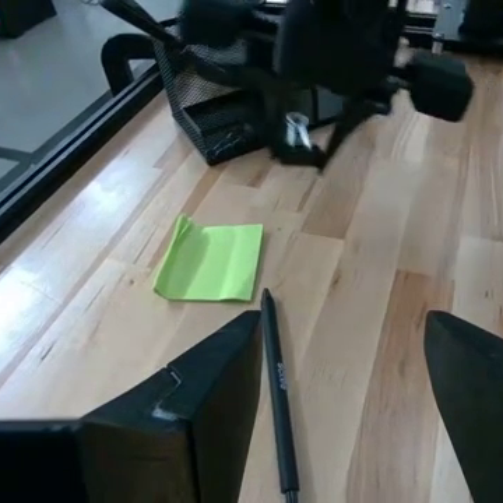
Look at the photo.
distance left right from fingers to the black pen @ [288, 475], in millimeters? Measured sideways from the fingers, the position of the black pen @ [288, 475] is 23 millimeters left.
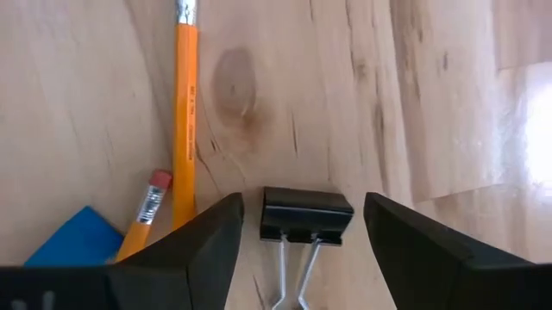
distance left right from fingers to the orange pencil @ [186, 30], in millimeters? Measured sideways from the fingers, the position of the orange pencil @ [186, 30] is 43 millimeters left.
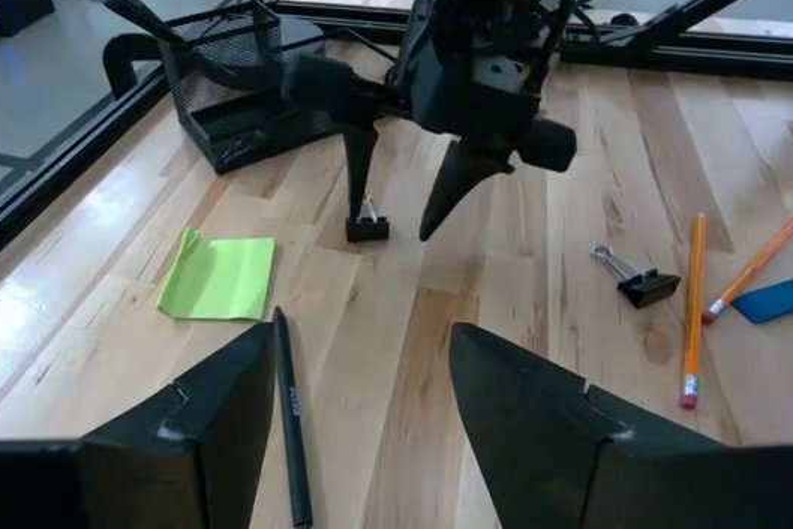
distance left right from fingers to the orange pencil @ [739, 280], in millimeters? Measured sideways from the fingers, the position of the orange pencil @ [739, 280] is 274 millimeters right.
